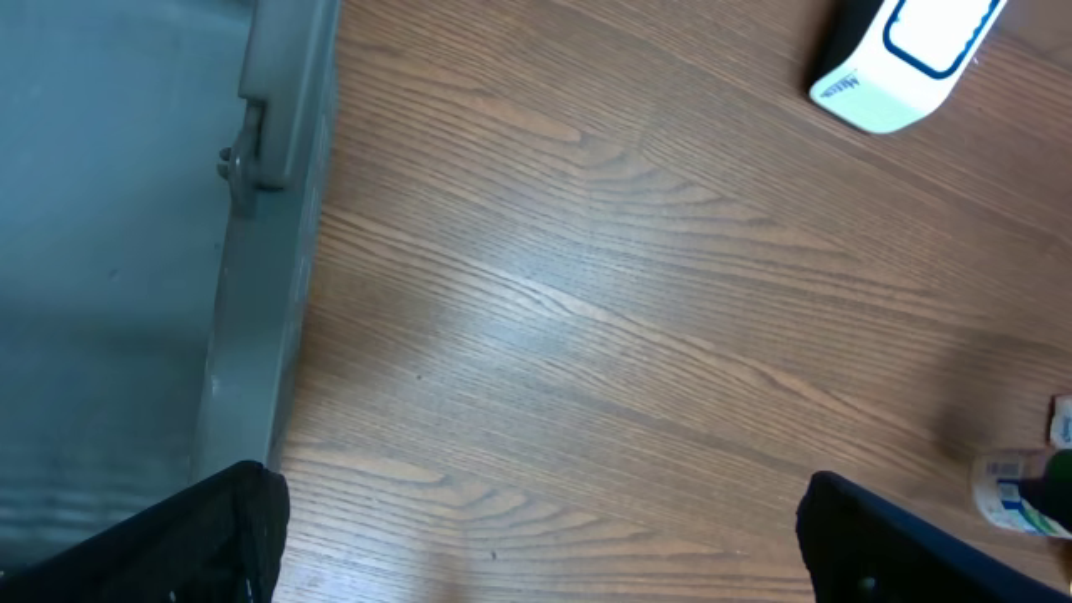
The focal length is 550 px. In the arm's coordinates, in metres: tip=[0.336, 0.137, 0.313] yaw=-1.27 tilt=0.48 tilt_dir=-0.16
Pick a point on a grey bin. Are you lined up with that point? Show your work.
Grey bin: pixel (158, 252)
Going straight down, the gripper lands at: (438, 336)
Offset right in the picture ≈ -0.185 m
Offset up in the picture ≈ 0.057 m
Picture right, in the arm's axes = (cos(yaw), sin(yaw)) = (cos(-1.27), sin(-1.27)) = (0.296, -0.955)
Picture up, in the arm's axes = (-sin(yaw), cos(yaw)) = (0.955, 0.296)
Move = offset right × picture right + offset up × picture up = -0.185 × (0.296, -0.955) + 0.057 × (0.955, 0.296) = (0.000, 0.194) m
Goal = tip + move = (0.336, 0.137) + (0.000, 0.194) = (0.336, 0.331) m
Distance to move = √(0.000² + 0.194²) = 0.194 m
Lined up (within 0.02 m)? 0.194 ≥ 0.02, so no
